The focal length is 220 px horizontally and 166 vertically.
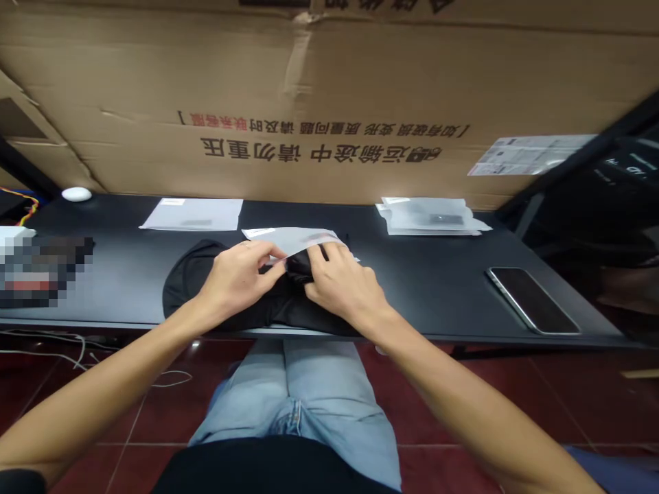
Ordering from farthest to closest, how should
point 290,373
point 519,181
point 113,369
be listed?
1. point 519,181
2. point 290,373
3. point 113,369

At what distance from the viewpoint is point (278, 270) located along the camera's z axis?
295 millimetres

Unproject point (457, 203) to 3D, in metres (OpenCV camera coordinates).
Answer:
(0.298, -0.139, 0.598)

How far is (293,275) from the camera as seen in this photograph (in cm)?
31.7

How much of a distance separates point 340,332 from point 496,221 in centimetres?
60.1

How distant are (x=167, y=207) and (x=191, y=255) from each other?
201 mm

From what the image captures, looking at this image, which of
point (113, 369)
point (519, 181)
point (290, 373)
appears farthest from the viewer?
point (519, 181)

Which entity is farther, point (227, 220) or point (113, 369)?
point (227, 220)

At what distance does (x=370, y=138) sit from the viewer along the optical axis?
0.42 m

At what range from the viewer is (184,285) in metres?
0.33

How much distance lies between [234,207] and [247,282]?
0.32 metres

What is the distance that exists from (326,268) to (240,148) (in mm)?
334

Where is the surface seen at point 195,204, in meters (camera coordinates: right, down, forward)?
(-0.313, -0.134, 0.462)

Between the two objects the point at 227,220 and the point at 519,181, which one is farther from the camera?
the point at 519,181

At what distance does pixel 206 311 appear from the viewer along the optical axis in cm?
22.9

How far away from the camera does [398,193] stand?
1.947ft

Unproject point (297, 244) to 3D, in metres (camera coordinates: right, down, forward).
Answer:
(-0.049, -0.006, 0.333)

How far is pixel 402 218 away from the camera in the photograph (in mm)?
517

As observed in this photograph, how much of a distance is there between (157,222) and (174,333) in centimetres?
32.8

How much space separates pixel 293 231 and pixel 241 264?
0.526 feet

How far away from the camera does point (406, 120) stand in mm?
404

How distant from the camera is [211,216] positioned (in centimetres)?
44.4
